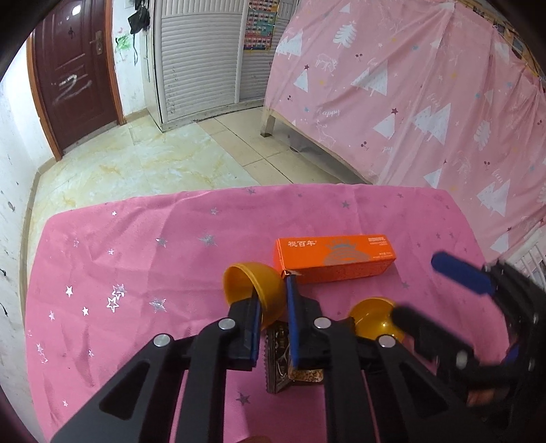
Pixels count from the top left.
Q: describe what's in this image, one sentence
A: A black gripper reaches over a pink star-print tablecloth holding an orange box, shiny gold-coloured round items and a dark patterned object, with a tiled floor and a brown door behind.
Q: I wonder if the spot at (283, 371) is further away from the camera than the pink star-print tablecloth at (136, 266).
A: no
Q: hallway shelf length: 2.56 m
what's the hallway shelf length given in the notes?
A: 2.56 m
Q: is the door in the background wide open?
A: No, the door is shut.
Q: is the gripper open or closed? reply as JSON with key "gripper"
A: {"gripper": "open"}
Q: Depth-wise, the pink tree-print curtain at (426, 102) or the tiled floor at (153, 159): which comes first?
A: the pink tree-print curtain
